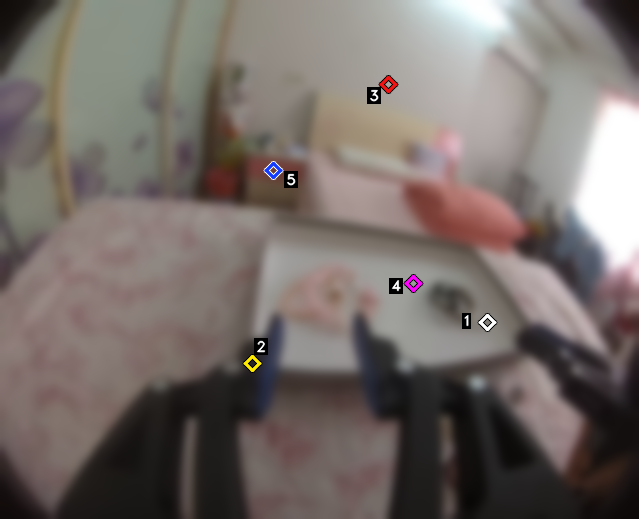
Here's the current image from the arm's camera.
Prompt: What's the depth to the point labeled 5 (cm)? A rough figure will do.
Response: 176 centimeters.

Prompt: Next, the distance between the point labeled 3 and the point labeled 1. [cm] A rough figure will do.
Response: 220 centimeters.

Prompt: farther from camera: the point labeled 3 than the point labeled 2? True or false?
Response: True.

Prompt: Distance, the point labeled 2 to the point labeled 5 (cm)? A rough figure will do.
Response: 186 centimeters.

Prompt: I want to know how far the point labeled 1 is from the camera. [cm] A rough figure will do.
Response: 25 centimeters.

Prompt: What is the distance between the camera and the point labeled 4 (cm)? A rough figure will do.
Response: 29 centimeters.

